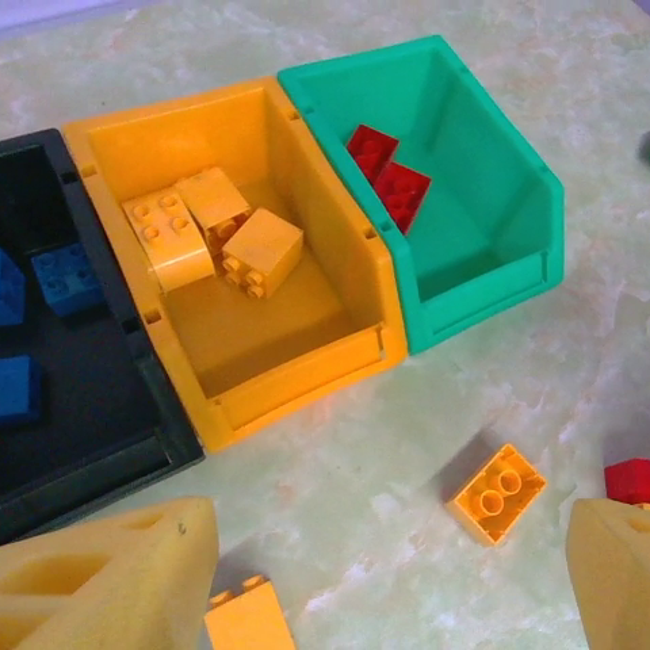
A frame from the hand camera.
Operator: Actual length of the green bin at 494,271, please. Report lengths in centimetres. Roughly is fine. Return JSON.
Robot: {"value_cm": 19}
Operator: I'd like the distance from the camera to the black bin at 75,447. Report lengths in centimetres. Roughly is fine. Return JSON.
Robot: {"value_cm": 28}
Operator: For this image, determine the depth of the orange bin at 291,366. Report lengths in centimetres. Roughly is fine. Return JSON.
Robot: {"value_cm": 28}
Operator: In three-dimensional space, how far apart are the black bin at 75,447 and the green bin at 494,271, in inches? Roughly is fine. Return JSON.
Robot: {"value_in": 10}
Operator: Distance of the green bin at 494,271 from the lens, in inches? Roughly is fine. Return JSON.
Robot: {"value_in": 13}
